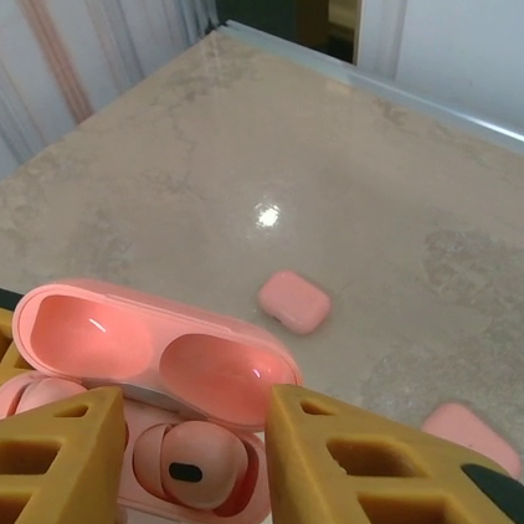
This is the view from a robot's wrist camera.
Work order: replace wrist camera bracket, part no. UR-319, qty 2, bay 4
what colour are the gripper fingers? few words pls Mustard yellow
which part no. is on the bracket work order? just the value UR-319
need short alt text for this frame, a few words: Gripper at earbud case on marbled surface
Is the fingertip distance to the case at (132, 415) shorter than 3 centimetres? Answer yes or no. Yes
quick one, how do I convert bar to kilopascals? Multiply the value in bar by 100 to get kilopascals.
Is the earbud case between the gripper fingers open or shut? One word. Open
